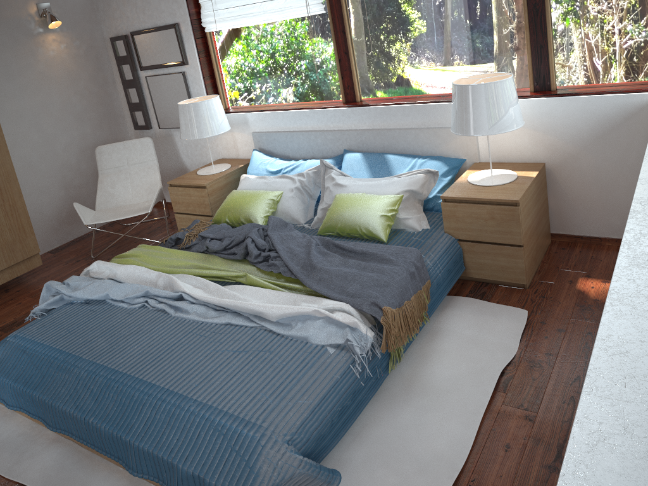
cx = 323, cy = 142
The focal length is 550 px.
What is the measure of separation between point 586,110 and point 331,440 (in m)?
2.23

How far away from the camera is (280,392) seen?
6.65 ft

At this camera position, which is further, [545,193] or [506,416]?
[545,193]

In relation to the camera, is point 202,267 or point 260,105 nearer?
point 202,267

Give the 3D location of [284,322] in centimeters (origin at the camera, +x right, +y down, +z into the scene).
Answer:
(-17, 78, 241)

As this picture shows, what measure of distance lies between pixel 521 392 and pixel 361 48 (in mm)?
2466

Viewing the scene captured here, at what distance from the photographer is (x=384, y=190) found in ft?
10.9

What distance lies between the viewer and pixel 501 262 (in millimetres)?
2978

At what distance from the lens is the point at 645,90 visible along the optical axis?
2950 millimetres

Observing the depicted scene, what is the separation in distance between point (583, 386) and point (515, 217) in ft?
6.32

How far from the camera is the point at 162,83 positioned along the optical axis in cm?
494

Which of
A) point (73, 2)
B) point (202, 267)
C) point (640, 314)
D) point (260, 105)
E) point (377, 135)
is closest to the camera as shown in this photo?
point (640, 314)

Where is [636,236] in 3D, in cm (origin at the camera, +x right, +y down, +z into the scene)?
(86, 26, 151)

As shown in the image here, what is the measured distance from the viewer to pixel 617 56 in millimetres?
3082

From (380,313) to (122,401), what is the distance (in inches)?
42.5

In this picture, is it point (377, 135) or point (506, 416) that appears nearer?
point (506, 416)

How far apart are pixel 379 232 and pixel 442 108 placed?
3.27 feet

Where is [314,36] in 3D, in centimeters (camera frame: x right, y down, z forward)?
(-7, -80, 414)

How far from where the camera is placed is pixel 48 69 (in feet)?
15.8

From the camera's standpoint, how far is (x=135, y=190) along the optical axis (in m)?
4.81

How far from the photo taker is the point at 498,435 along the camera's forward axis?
6.70 feet

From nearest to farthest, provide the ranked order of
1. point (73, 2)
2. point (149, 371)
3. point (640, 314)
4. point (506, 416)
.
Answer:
point (640, 314) → point (506, 416) → point (149, 371) → point (73, 2)

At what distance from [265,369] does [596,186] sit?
2.19 metres
